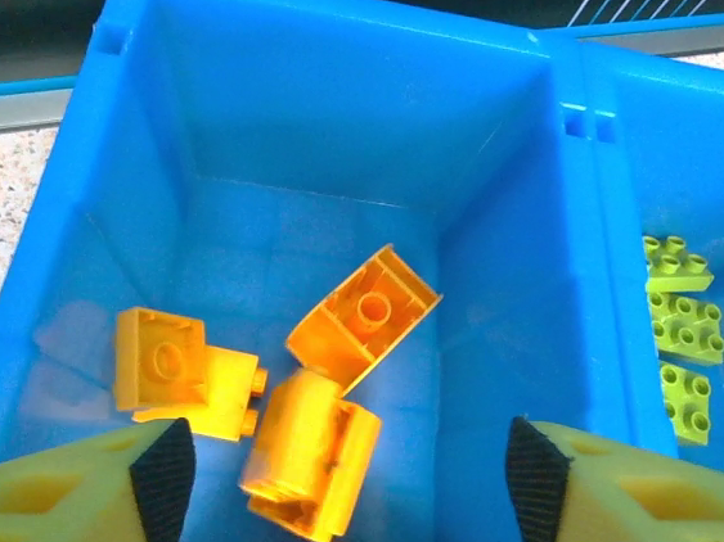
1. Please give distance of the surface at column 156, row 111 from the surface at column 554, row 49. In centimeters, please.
13.9 cm
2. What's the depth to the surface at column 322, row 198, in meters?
0.251 m
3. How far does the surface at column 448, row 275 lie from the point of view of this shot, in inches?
9.3 in
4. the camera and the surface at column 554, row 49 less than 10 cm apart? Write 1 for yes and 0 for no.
0
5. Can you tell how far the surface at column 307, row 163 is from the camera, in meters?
0.228 m
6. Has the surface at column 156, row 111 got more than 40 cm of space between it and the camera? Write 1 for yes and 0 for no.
0
